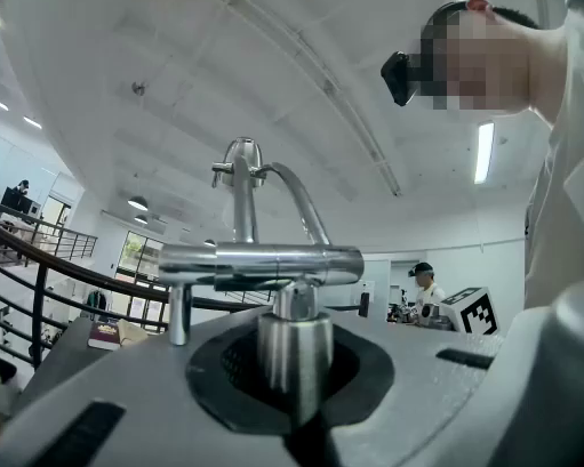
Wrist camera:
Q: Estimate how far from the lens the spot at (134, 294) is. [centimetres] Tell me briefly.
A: In camera coordinates, the spot at (134, 294) has a depth of 85.6 cm.
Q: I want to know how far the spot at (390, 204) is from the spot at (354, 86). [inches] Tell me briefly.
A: Taking depth into account, the spot at (390, 204) and the spot at (354, 86) are 114.7 in apart.
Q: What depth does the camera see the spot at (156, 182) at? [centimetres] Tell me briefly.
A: The z-distance from the camera to the spot at (156, 182) is 479.5 cm.
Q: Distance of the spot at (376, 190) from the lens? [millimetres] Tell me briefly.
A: From the viewpoint of this photo, the spot at (376, 190) is 4081 mm away.
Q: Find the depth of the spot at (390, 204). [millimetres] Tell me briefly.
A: From where the picture was taken, the spot at (390, 204) is about 3867 mm away.
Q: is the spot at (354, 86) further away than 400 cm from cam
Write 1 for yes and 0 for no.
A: 0
